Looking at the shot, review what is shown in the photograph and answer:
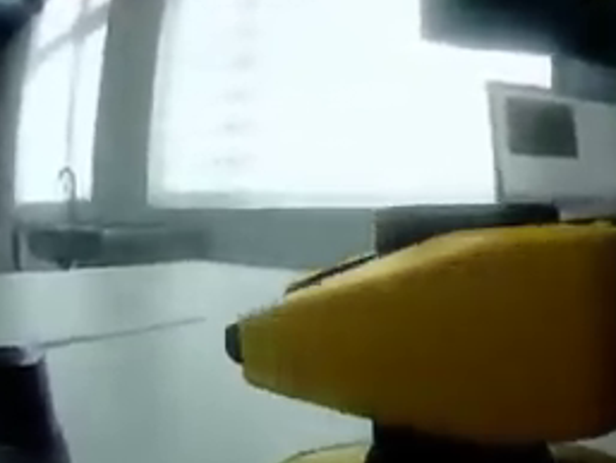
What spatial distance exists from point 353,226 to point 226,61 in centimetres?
85.8

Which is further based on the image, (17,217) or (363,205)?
(17,217)

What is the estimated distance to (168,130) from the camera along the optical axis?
6.868 ft

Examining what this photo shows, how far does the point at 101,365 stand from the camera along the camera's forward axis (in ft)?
1.297

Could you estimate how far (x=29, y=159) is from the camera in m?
3.388

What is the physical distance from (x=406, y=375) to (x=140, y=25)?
8.617 ft

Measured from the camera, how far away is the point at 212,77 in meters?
1.904

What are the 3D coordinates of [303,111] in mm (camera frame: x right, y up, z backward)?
(-24, 378, -1596)

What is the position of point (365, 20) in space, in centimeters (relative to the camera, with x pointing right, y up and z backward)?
(14.9, 63.2, -143.6)

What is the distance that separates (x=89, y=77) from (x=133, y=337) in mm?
2648

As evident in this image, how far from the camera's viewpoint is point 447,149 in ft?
4.183

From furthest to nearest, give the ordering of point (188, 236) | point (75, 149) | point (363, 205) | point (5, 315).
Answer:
point (75, 149)
point (188, 236)
point (363, 205)
point (5, 315)

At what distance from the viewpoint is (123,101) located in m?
2.380

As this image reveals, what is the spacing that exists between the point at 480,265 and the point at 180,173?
81.28 inches

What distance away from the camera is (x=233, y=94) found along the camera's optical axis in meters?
1.819

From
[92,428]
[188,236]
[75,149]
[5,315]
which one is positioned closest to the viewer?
[92,428]

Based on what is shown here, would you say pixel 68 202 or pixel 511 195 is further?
pixel 68 202

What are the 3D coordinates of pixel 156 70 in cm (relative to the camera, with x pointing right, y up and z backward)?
(-71.6, 71.1, -218.0)

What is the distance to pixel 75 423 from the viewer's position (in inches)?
11.03

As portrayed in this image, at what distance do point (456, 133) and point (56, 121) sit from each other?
274.4cm

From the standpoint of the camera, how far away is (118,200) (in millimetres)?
2407

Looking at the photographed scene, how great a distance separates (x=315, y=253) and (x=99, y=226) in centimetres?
151.0

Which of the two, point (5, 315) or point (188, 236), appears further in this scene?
point (188, 236)
